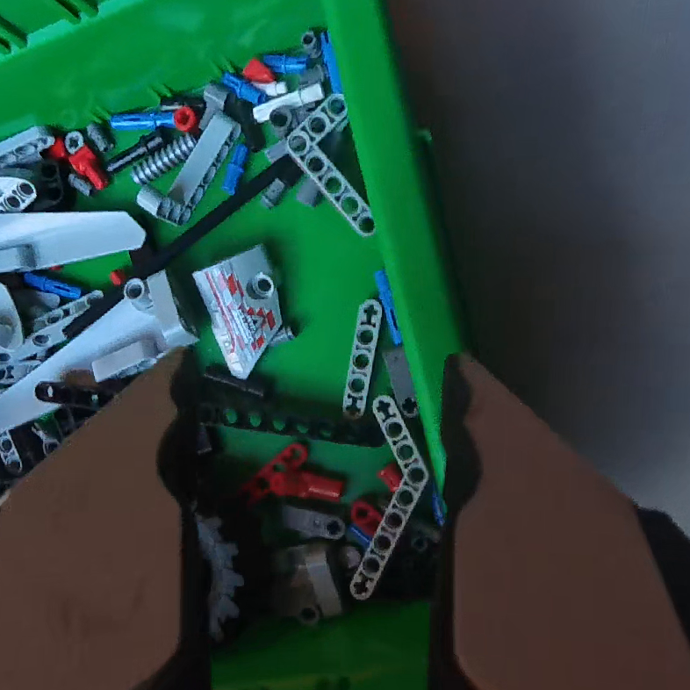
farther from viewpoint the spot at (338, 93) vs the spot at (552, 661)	The spot at (338, 93)
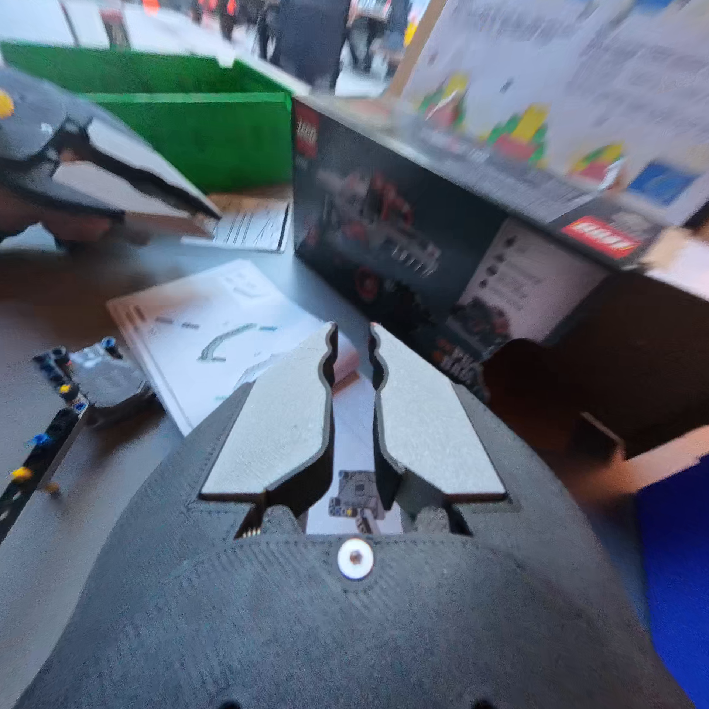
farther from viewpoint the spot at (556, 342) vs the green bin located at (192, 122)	The green bin located at (192, 122)
